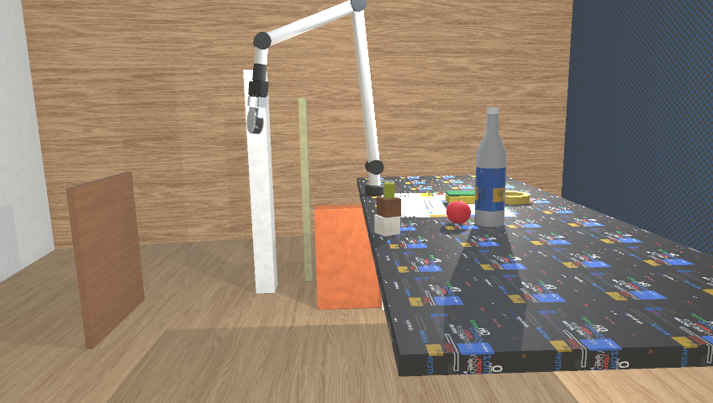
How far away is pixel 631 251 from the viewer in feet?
3.300

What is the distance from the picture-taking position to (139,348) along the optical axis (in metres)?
2.578

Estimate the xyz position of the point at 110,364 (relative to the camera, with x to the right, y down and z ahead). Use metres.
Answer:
(-1.225, 0.815, 2.417)

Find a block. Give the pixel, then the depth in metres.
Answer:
(387, 225), 1.160 metres

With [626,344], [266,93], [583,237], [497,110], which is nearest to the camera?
[626,344]

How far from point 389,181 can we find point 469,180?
97.5 cm

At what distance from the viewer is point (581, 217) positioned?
1.323 metres

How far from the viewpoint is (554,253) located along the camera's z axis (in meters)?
1.004

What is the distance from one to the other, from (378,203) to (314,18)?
2.440 feet

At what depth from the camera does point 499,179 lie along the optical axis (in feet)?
4.003

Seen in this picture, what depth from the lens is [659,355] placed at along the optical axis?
604 mm

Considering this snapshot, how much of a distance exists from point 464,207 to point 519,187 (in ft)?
2.273

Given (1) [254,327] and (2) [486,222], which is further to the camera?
(1) [254,327]

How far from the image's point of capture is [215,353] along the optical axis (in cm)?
250.9

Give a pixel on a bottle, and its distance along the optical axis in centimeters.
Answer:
(490,175), 121.7 centimeters

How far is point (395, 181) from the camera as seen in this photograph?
206.5 centimetres

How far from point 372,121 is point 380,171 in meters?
0.178

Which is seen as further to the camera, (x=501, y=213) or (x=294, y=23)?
(x=294, y=23)

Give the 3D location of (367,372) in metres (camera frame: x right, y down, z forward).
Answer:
(0.054, 0.813, 2.304)
